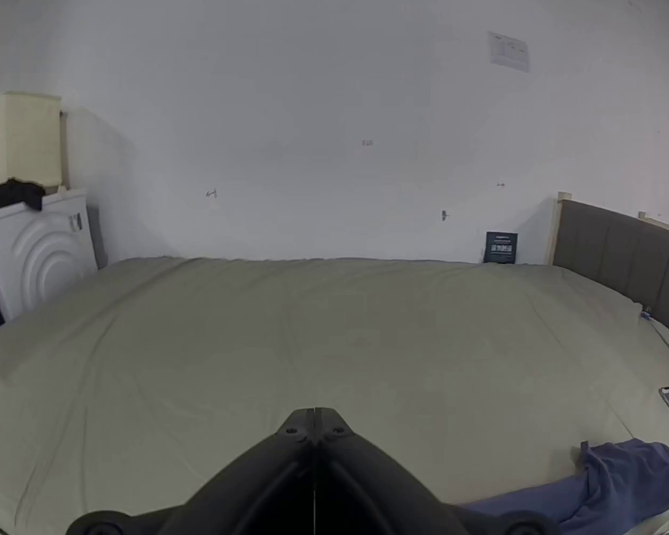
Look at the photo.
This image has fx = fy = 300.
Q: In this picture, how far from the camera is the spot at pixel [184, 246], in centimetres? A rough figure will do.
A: roughly 126 centimetres
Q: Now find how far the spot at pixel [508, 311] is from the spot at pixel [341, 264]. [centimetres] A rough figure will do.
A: roughly 60 centimetres
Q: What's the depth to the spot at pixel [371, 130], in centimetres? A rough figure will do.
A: roughly 114 centimetres
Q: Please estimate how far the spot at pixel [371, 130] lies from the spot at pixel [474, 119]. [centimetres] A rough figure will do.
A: roughly 46 centimetres
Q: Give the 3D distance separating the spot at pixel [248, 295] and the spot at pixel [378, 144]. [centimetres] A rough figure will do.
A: roughly 79 centimetres
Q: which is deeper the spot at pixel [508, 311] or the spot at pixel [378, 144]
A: the spot at pixel [378, 144]
